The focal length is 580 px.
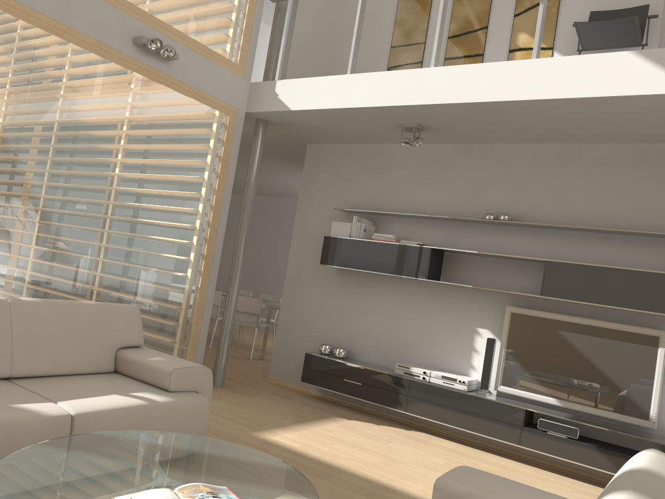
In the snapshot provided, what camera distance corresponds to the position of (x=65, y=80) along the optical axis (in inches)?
162

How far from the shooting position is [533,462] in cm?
474

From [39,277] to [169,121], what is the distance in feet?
5.45

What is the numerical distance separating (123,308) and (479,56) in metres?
3.97

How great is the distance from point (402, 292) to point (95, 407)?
3.39 meters

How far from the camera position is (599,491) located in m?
4.23

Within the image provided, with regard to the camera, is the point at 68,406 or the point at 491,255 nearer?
the point at 68,406

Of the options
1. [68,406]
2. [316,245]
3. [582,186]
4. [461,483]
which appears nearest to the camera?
[461,483]

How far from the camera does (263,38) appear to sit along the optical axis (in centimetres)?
995

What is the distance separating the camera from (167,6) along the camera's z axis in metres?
4.76

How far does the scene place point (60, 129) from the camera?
163 inches

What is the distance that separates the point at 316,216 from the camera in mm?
6354

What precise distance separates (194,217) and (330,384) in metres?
2.06

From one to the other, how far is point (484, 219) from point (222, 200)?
2447 mm

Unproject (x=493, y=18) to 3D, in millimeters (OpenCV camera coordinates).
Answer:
(1536, -2206, 5504)

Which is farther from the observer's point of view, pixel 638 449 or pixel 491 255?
pixel 491 255

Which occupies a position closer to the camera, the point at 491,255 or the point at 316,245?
the point at 491,255

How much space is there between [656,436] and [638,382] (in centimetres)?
40

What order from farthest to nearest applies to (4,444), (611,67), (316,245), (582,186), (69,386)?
(316,245)
(582,186)
(611,67)
(69,386)
(4,444)

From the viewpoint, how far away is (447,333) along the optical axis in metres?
5.34

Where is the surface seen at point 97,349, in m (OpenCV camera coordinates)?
(-1.44, 0.61, 3.51)

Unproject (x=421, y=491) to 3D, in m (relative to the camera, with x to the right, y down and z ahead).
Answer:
(0.56, 1.52, 3.62)

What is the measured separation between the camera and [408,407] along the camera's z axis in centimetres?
513
